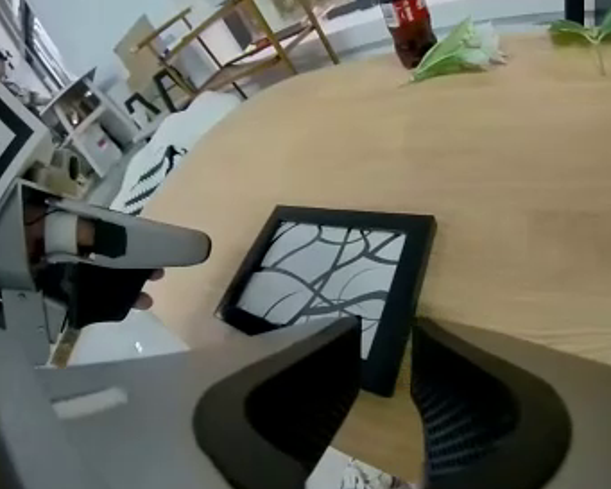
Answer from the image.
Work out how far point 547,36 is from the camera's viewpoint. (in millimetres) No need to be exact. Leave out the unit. 182
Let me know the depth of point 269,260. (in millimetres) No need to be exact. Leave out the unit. 230
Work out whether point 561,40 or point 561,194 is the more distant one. point 561,40
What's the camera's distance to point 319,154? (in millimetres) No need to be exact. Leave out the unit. 289
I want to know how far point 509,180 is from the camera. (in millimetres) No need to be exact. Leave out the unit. 148
